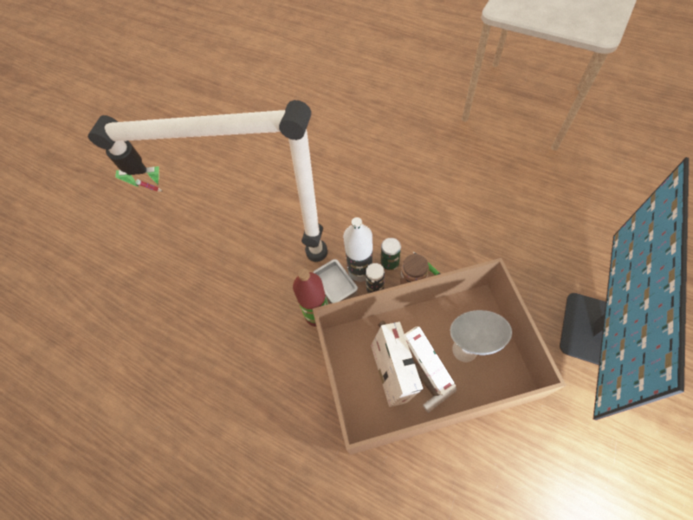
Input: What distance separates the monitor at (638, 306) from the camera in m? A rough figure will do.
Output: In this image, the depth of the monitor at (638, 306) is roughly 1.1m.
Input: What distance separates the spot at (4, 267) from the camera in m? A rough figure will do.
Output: In this image, the depth of the spot at (4, 267) is roughly 1.6m.
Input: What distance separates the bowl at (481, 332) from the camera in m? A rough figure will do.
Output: In this image, the depth of the bowl at (481, 332) is roughly 1.3m.
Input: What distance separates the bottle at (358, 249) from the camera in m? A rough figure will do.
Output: In this image, the depth of the bottle at (358, 249) is roughly 1.3m.
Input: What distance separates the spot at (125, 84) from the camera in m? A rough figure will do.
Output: In this image, the depth of the spot at (125, 84) is roughly 2.1m.
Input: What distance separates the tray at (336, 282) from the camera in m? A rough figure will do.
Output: In this image, the depth of the tray at (336, 282) is roughly 1.5m.
